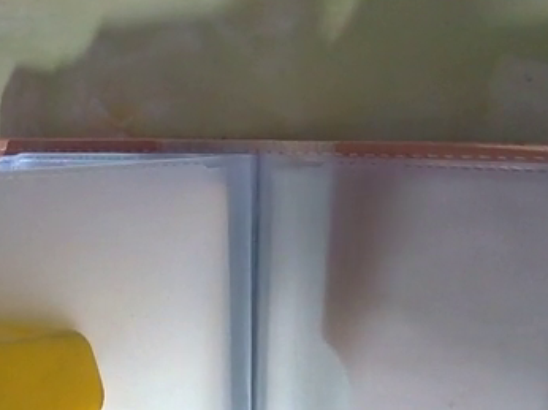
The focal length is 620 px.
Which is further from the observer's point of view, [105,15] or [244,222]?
[105,15]

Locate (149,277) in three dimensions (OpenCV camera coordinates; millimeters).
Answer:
(-24, 14, 116)

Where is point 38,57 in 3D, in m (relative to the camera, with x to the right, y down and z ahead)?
(-0.062, -0.039, 0.160)

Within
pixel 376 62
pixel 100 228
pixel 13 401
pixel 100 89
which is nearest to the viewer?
pixel 13 401

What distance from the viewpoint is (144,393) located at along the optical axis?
0.388ft

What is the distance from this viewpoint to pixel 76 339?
4.12 inches

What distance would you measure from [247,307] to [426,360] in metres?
0.038

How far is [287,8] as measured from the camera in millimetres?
138

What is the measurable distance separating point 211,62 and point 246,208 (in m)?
0.037

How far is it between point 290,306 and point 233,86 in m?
0.052

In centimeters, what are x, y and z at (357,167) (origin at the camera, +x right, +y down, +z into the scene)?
(1.6, -0.7, 12.6)

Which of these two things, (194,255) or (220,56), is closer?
(194,255)

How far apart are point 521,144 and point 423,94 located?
0.070ft

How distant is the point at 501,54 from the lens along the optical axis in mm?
126

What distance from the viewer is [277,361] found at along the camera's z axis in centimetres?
13.2

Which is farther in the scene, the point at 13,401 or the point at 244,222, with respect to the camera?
the point at 244,222

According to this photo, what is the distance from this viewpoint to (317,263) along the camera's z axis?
0.128 m

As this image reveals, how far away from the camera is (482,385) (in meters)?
0.119

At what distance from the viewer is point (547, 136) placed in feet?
0.410

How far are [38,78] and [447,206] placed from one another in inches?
4.25

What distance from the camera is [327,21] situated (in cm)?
13.6

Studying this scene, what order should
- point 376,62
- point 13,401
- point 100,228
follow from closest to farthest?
point 13,401 < point 100,228 < point 376,62

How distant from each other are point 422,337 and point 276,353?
0.031m
